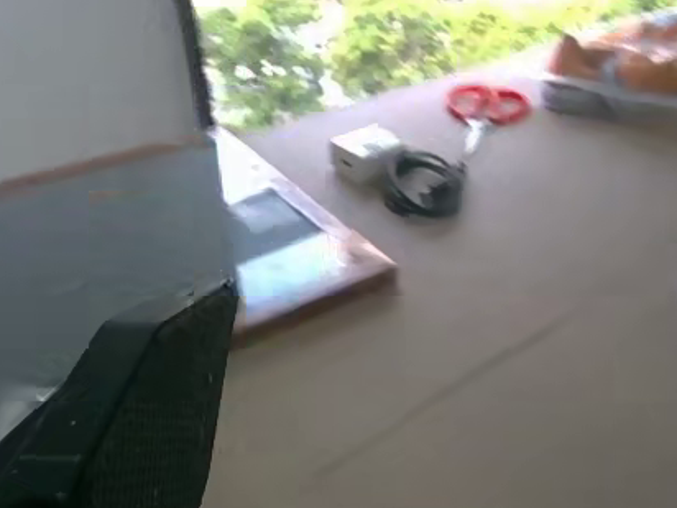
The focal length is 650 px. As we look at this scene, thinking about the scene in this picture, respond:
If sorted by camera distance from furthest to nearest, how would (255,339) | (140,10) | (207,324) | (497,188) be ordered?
(140,10) > (497,188) > (255,339) > (207,324)

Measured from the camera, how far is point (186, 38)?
970 millimetres

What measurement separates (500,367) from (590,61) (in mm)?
450

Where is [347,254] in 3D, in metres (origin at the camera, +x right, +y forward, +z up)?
(0.007, 0.441, 0.000)

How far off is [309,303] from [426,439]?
121 millimetres

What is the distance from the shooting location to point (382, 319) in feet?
1.303

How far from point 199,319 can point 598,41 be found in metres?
0.718

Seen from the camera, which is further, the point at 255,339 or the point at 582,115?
the point at 582,115

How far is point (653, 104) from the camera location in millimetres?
633

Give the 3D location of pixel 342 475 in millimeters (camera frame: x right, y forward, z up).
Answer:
(2, 302, -104)

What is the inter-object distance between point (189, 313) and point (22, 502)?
0.031 meters

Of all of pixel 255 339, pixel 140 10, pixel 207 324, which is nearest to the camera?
pixel 207 324

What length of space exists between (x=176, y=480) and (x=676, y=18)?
2.627 ft

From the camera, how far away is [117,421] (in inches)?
2.54

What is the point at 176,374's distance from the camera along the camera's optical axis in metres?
0.078

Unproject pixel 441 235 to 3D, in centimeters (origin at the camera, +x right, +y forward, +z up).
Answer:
(7.6, 47.3, 1.3)

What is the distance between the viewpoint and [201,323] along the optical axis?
87mm

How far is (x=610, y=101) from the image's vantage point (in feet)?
2.078

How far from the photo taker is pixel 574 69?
0.675 meters

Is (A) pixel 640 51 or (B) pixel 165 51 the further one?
(B) pixel 165 51

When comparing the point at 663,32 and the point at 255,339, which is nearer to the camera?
the point at 255,339

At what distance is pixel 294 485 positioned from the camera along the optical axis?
0.983 ft

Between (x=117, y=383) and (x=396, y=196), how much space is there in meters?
0.446
